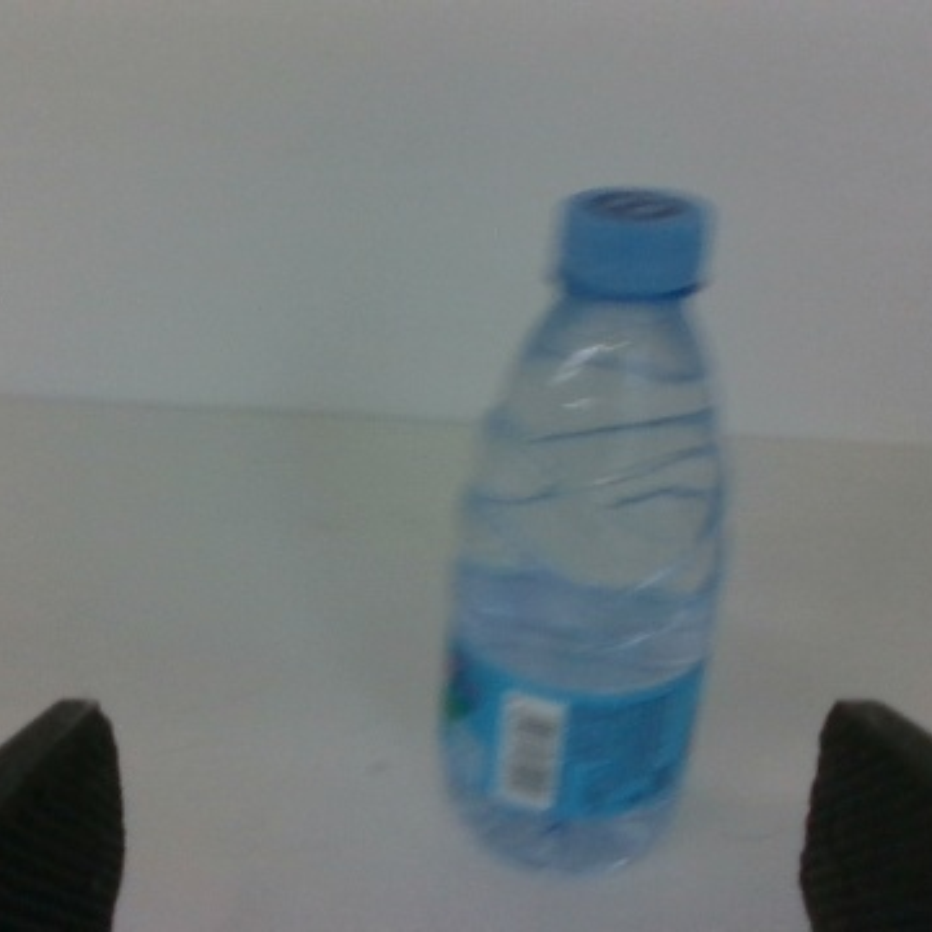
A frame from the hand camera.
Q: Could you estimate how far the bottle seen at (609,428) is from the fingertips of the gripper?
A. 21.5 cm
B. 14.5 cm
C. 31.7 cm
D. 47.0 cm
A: B. 14.5 cm
